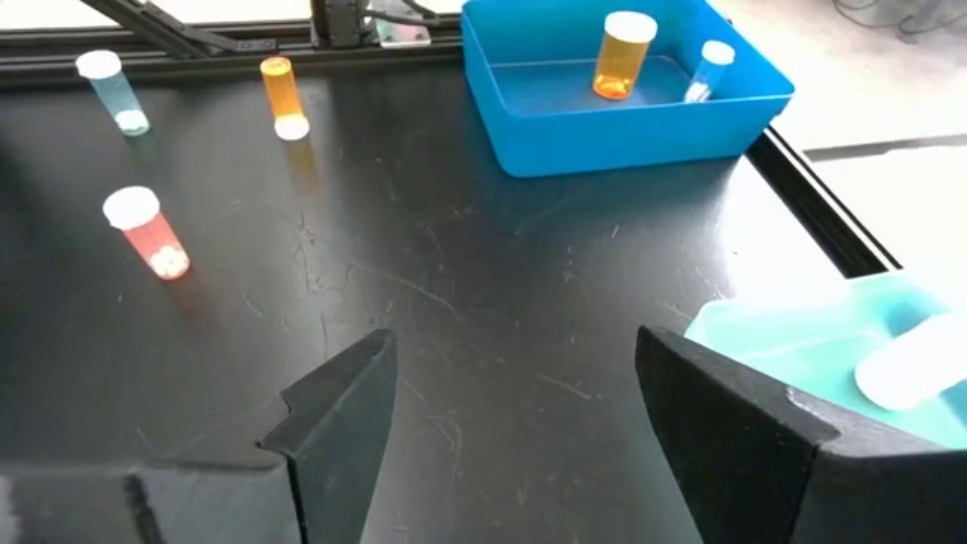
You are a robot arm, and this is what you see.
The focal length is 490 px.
Input: If this image loads line by line from the bottom up, which of the white round cap at (x=132, y=206) or the white bottle at (x=914, y=367) appears on screen first?
Output: the white bottle
Input: If the image is revealed gradually from the bottom up, which of the white round cap at (x=132, y=206) or the white bottle at (x=914, y=367) appears first?
Output: the white bottle
Input: If you edit the photo so the white round cap at (x=132, y=206) and the white bottle at (x=914, y=367) trade places, would the white bottle at (x=914, y=367) then be on the left or right of the white round cap at (x=132, y=206)?
Output: left
Input: If the camera pans left, will the white bottle at (x=914, y=367) drift toward the middle of the frame?
Output: no
